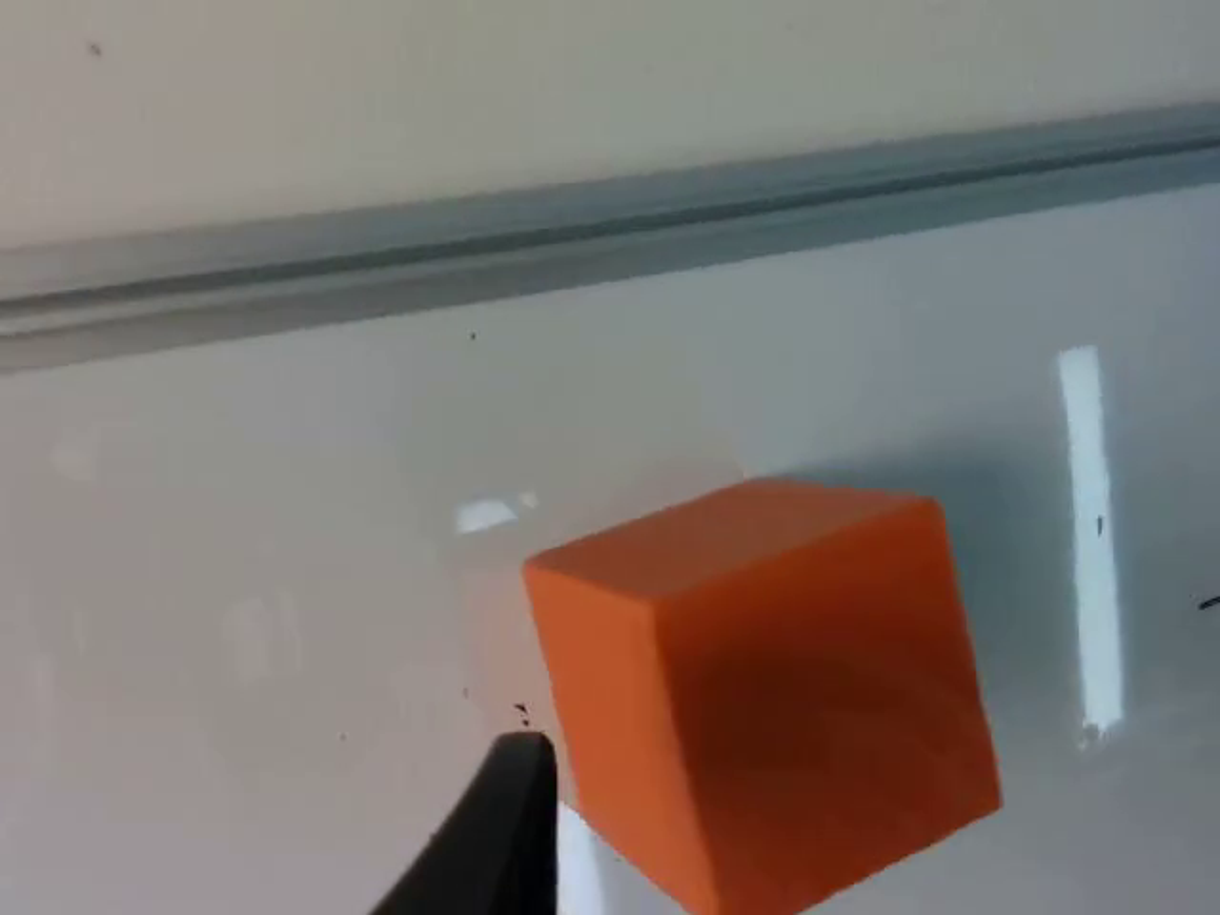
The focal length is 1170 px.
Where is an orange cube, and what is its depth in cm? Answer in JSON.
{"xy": [759, 662], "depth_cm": 16.0}
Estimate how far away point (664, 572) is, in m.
0.168
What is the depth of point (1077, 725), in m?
0.259
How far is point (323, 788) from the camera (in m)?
0.194
